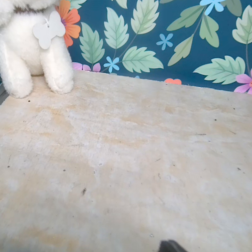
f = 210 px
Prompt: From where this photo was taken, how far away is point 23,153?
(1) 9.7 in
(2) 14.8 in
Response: (1) 9.7 in

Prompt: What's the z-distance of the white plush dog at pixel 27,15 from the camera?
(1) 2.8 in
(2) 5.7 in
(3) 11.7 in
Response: (3) 11.7 in

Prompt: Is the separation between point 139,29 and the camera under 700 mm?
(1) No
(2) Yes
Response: (2) Yes

